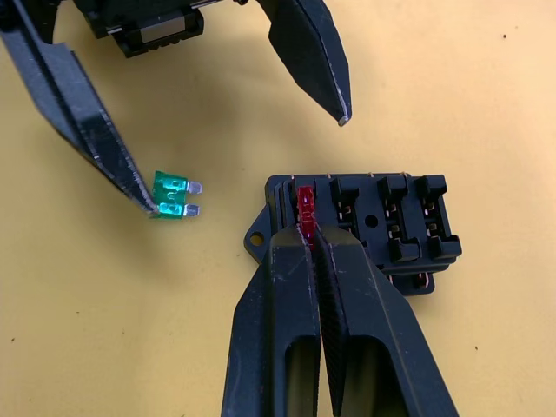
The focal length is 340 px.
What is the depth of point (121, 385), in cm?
11.0
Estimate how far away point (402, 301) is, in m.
0.07
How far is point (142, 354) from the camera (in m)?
0.12
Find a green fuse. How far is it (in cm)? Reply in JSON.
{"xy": [170, 188], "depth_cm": 13.2}
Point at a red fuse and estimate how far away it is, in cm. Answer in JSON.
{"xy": [306, 199], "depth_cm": 11.3}
